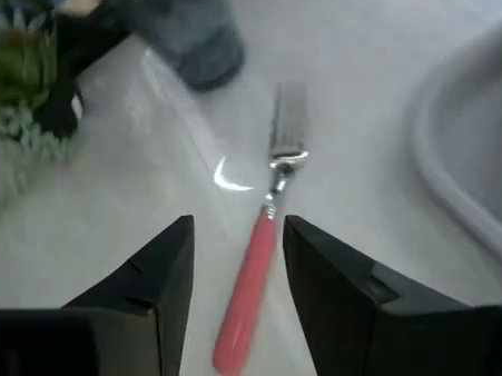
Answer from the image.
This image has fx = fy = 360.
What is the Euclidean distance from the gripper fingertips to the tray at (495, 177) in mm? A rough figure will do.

About 178 millimeters

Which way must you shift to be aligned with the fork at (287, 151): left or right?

Right

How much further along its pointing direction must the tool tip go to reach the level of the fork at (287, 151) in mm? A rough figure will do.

About 164 millimeters

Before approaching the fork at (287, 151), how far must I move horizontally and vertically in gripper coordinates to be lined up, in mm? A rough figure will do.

Right 44 millimeters and down 23 millimeters

